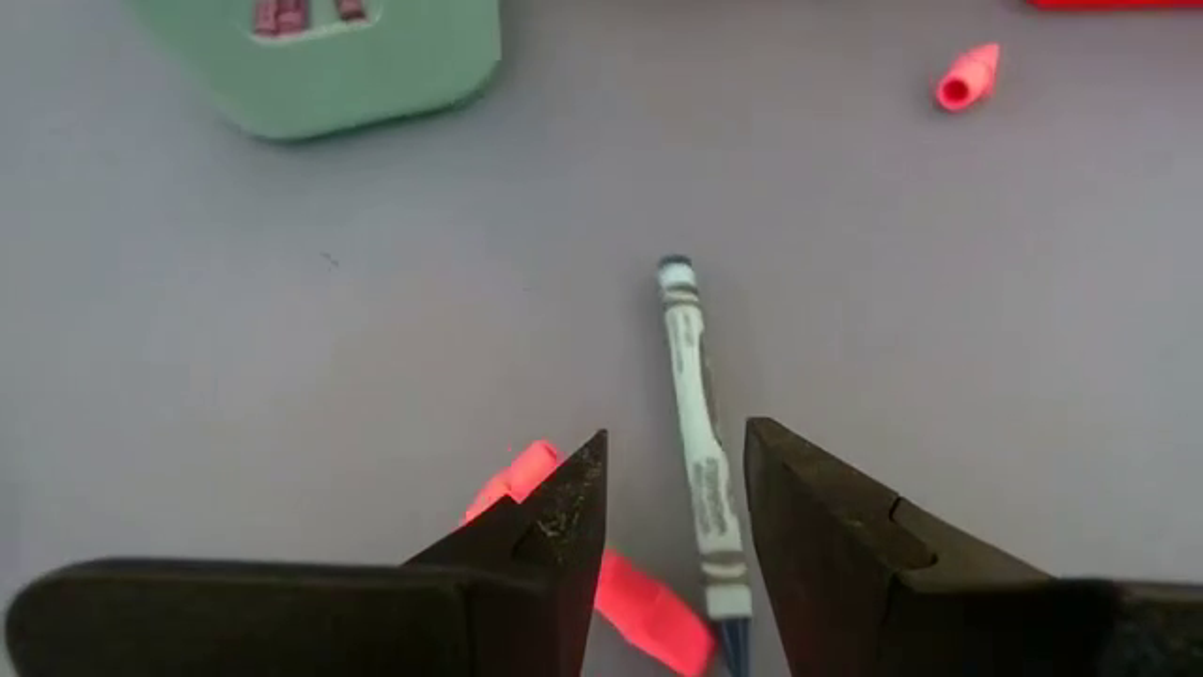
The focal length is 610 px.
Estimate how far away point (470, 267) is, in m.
0.158
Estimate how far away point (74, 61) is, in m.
0.219
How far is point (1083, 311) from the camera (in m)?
0.139
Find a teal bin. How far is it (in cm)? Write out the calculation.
Pixel: (320, 81)
Endpoints: (187, 69), (495, 69)
Apparent span = 495 - 187 = 308 px
Physical span ≈ 8.1 cm
Depth = focal length * physical span / apparent span = 610 * 8.1 / 308 = 16.0 cm
